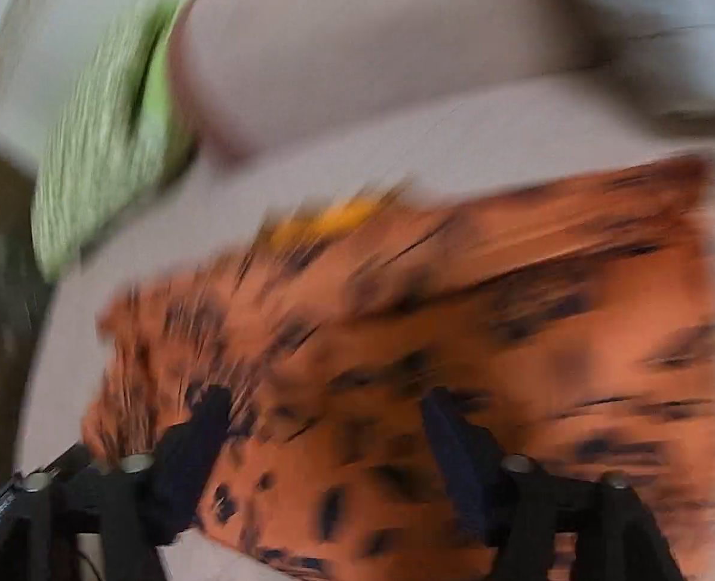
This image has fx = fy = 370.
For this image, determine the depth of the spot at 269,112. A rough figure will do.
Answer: 0.35 m
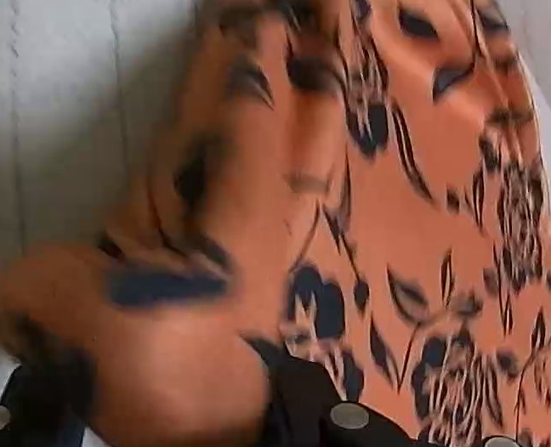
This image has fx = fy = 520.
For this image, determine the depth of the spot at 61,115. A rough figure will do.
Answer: 0.13 m
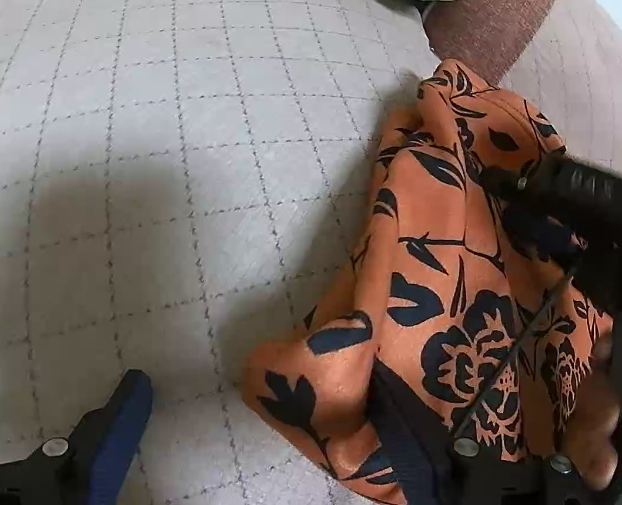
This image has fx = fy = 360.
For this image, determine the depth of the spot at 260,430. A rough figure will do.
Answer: 0.12 m
